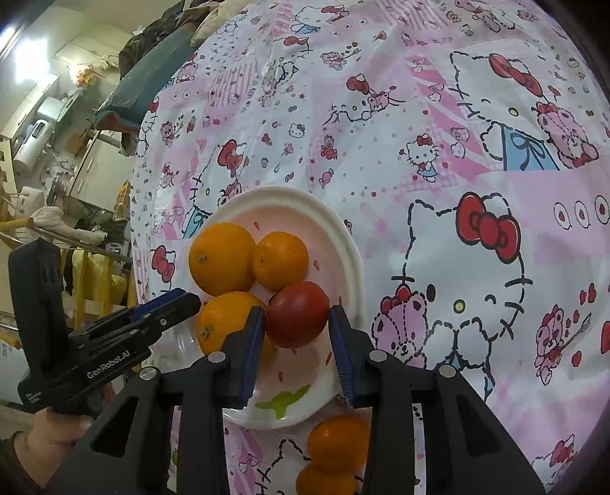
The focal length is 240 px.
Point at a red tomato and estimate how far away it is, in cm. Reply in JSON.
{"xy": [297, 315], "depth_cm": 11.2}
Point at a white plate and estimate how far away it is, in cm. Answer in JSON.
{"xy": [263, 210], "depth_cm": 19.6}
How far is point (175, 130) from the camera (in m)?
0.347
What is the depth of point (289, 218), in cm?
18.3
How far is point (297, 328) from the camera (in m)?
0.112
